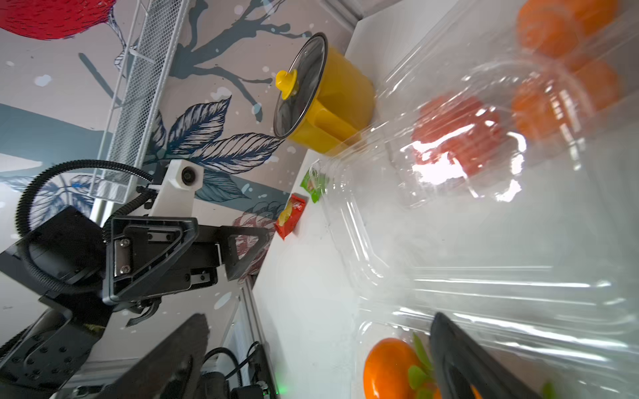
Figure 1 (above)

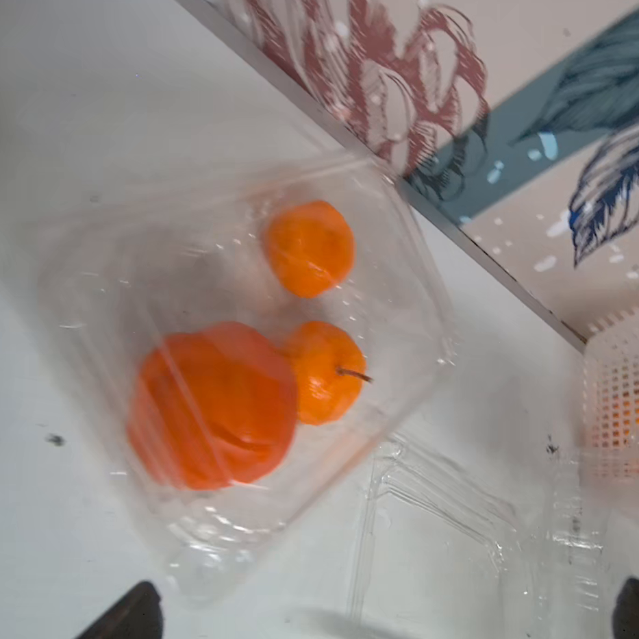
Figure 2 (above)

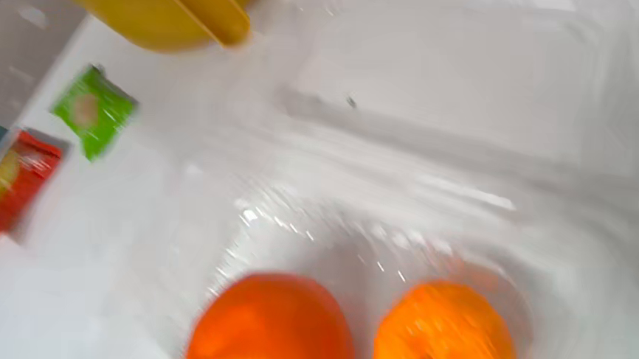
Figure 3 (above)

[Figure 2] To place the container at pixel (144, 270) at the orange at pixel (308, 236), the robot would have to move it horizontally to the right in the image.
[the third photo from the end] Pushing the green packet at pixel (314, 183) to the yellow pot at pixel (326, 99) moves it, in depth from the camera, closer
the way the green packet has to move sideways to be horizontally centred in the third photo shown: right.
